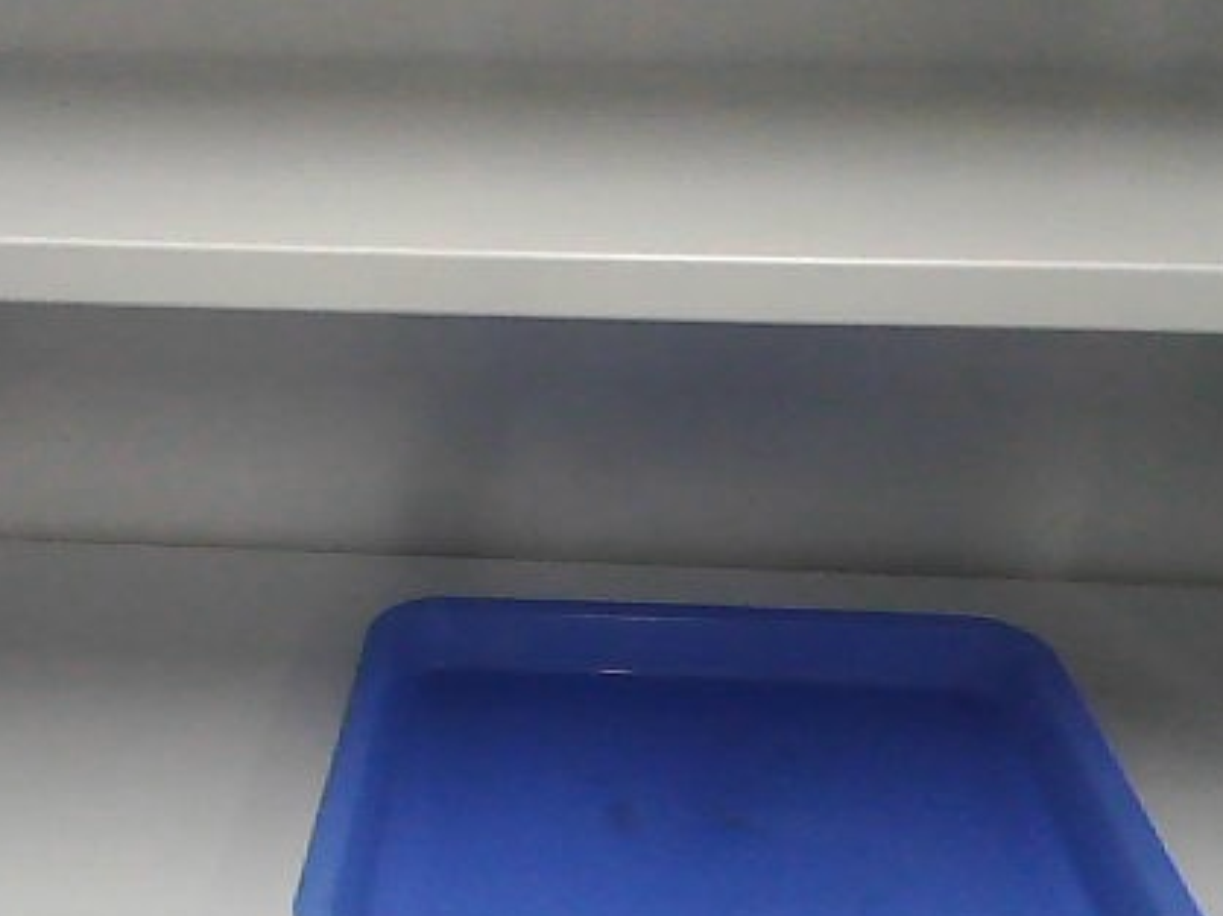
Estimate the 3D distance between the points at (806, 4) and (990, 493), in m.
0.292
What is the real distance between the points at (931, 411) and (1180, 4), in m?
0.234
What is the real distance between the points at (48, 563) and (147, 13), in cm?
31.1
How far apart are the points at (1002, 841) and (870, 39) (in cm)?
40.4
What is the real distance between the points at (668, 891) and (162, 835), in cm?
21.5
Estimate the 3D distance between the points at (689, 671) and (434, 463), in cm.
21.7
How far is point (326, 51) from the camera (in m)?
0.751
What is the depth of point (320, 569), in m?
0.835
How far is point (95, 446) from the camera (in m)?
0.857
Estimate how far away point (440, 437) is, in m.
0.844
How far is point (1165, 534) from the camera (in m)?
0.831
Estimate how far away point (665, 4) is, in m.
0.732
